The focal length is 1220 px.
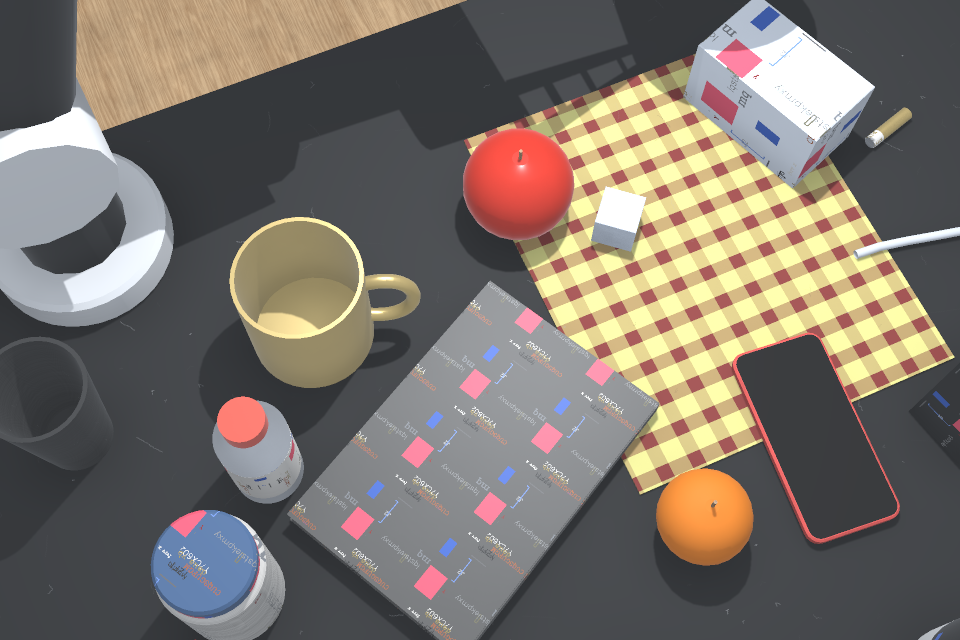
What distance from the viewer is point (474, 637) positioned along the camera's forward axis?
80.5 cm

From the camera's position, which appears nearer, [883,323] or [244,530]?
[244,530]

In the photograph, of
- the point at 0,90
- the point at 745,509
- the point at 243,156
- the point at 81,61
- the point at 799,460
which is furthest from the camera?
the point at 81,61

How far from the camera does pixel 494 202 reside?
0.879 meters

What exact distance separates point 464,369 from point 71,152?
1.010ft

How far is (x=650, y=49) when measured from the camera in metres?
1.008

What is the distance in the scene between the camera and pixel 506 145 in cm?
88.3

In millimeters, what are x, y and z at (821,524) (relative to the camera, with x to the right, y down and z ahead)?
(237, 142, 845)

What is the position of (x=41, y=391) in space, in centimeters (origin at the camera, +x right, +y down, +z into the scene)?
(-30.5, 5.0, 84.6)

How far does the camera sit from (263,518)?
2.799ft

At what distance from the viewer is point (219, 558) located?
73.2 cm

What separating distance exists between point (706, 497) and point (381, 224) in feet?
1.076

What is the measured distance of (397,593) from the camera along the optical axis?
0.816m

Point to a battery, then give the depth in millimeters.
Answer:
(888, 128), 969 millimeters

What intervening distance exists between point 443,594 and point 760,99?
1.411ft

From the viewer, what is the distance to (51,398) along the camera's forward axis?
85.9 cm

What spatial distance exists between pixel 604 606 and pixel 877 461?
22.1cm

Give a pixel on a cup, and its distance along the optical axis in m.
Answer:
[48, 401], 0.860 m

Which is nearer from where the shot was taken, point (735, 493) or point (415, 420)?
point (735, 493)
